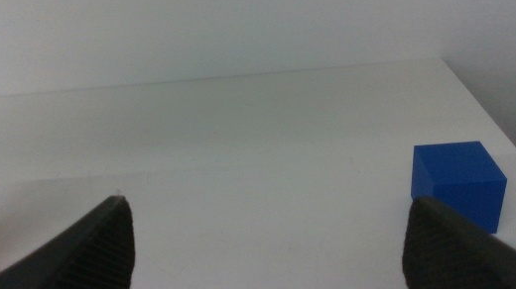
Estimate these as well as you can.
Where along the depth axis is the blue cube at (458, 183), counting from the camera? Tell me briefly.
About 31 centimetres.
Determine whether the blue cube at (458, 183) is positioned to the right of the gripper in the frame. True or false?
true
